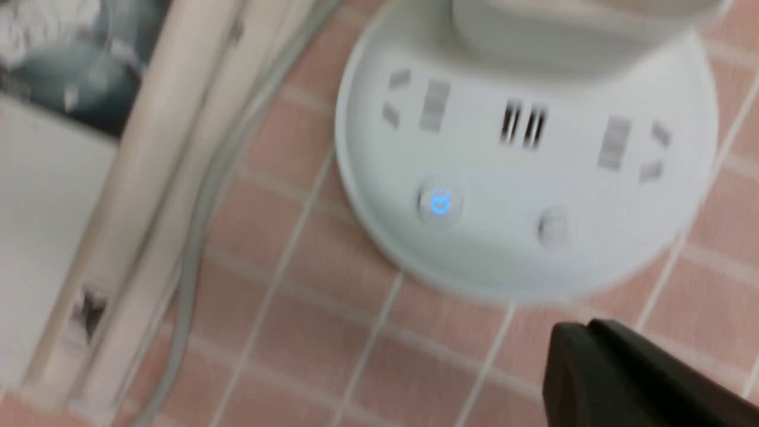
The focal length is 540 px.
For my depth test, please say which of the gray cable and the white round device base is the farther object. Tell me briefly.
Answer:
the gray cable
